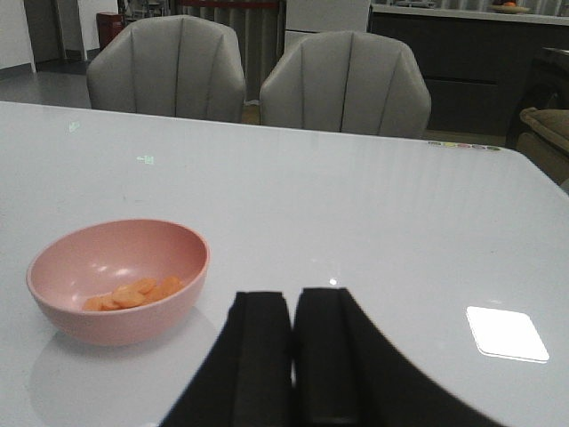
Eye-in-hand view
What's the camera's distance to the surface at (156, 360) in centimetres? Number only.
Answer: 33.4
What's the camera's distance to the surface at (234, 103) in centimetres? Number only.
Answer: 126.8
What's the camera's distance to the surface at (138, 37) in centimetres? Number only.
Answer: 134.1
What's the camera's distance to the surface at (348, 278) in centimetres? Number only.
Answer: 44.5
